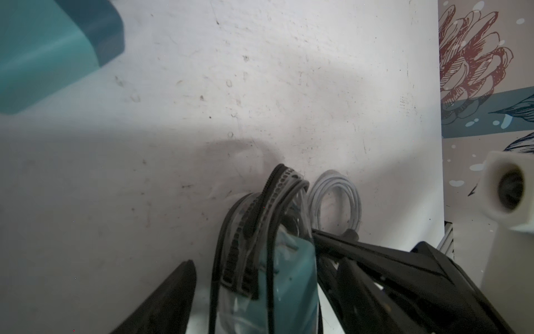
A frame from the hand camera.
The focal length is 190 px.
Prompt: Estimate the distance between the fingertips and the loose teal adapter seen at (x=43, y=52).
Response: Distance is 11.0 cm.

